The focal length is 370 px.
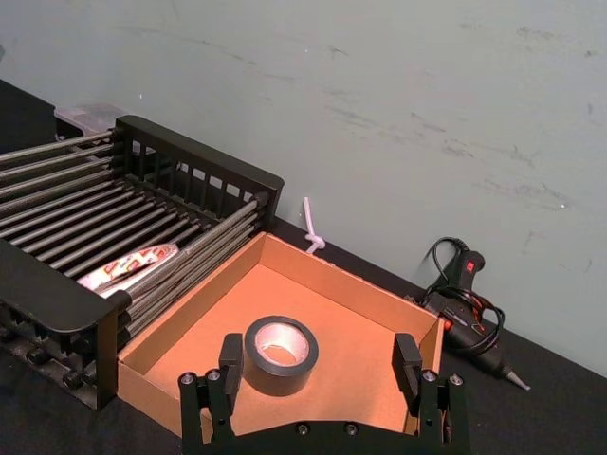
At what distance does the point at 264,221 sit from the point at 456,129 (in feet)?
0.73

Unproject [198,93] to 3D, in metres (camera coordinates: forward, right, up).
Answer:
(0.498, -0.143, 0.187)

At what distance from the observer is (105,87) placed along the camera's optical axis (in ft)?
1.85

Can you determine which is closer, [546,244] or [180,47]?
[546,244]

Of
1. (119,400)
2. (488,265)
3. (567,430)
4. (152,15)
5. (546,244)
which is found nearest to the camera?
(119,400)

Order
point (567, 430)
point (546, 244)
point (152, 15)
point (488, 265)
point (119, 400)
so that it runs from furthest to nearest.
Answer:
point (152, 15) > point (488, 265) > point (546, 244) > point (567, 430) > point (119, 400)

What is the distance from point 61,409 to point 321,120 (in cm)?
36.5

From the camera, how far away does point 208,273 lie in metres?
0.33

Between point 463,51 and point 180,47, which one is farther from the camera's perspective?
point 180,47

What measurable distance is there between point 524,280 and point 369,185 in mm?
203

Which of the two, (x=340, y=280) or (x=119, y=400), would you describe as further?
(x=340, y=280)

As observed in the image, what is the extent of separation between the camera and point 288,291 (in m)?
0.39

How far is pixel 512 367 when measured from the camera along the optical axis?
1.246 feet

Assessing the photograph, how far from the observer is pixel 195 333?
0.31 meters

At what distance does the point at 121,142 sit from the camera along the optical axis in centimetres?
43.1

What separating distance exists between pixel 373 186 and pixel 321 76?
13.9 centimetres

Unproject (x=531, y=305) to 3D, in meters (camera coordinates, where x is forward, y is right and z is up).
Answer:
(0.421, 0.257, -0.083)

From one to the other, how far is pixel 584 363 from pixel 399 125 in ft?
1.12

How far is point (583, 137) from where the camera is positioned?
0.34 m

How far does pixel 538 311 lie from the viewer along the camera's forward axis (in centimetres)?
42.0

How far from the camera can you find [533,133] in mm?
357

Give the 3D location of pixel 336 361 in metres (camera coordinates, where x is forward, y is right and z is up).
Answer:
(0.325, 0.026, -0.112)

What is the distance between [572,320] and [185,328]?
1.335ft
